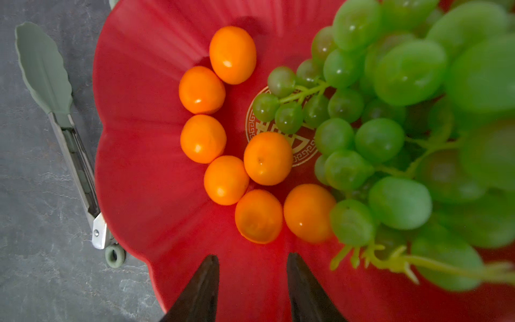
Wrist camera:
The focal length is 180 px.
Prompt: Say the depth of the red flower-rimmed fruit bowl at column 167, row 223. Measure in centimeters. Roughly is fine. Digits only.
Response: 13

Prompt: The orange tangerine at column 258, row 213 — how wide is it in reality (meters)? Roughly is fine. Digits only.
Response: 0.03

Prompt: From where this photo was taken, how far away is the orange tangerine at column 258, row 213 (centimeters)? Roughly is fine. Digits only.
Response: 11

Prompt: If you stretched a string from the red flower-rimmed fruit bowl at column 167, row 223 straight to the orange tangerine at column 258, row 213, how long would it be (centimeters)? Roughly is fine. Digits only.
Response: 7

